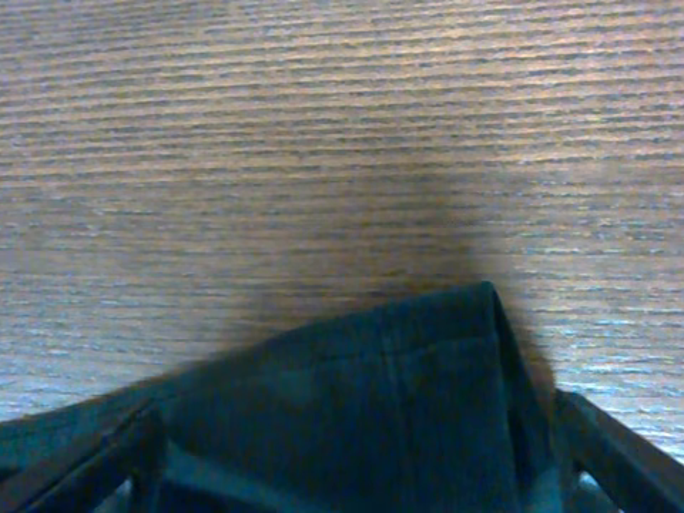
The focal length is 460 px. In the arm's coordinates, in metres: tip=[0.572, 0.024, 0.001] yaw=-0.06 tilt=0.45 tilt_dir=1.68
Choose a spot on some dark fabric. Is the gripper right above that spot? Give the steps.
Dark fabric: pixel (371, 415)
Spot straight below the gripper: (342, 413)
Gap right in the image: about 0.006 m
Gap up in the image: about -0.001 m
Image right, in the arm's axes = (cos(yaw), sin(yaw)) = (cos(-0.06), sin(-0.06)) = (0.998, -0.060)
Image up, in the arm's axes = (-sin(yaw), cos(yaw)) = (0.060, 0.998)
Move = gap right * image right + gap up * image up = 0.006 * (0.998, -0.060) + (-0.001) * (0.060, 0.998) = (0.006, -0.001) m
Goal = tip + move = (0.572, 0.024) + (0.006, -0.001) = (0.578, 0.023) m
Distance to move = sqrt(0.006^2 + (-0.001)^2) = 0.006 m
Lined up (within 0.02 m)? 0.006 < 0.02, so yes
